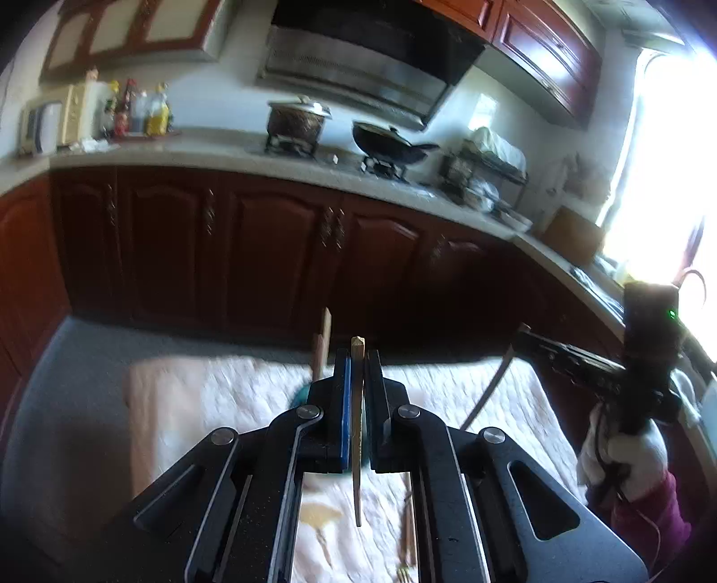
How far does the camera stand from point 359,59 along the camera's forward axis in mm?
968

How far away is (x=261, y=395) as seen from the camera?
1.266 feet

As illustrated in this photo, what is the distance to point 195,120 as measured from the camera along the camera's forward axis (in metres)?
1.010

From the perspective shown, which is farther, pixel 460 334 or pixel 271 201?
pixel 460 334

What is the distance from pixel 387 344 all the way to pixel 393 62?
1.430 meters

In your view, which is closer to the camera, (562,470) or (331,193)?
(562,470)

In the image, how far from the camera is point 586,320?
0.699 meters

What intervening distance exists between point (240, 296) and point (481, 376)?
2.806 ft

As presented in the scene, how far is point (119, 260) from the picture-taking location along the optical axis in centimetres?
73.7

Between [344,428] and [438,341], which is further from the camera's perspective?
[438,341]

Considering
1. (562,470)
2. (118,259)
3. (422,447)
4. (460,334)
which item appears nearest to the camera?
(422,447)

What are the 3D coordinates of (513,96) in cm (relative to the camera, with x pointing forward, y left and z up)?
(126.0, -106.3, 132.5)

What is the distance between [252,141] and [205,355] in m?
0.942

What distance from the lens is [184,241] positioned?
79.5 centimetres

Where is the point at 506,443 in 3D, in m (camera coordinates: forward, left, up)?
(0.066, -0.046, -0.045)

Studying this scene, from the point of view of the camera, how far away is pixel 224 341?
110.1cm

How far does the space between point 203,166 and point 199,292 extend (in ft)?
1.551

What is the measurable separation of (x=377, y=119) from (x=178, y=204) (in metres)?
1.062

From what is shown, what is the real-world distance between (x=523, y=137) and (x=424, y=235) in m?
1.330

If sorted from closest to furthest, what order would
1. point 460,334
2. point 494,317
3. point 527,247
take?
point 527,247
point 494,317
point 460,334

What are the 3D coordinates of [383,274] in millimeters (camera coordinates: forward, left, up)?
(1089, -113, 79)

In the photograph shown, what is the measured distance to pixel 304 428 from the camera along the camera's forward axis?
2.97 inches

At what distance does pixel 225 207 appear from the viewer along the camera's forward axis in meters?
0.780
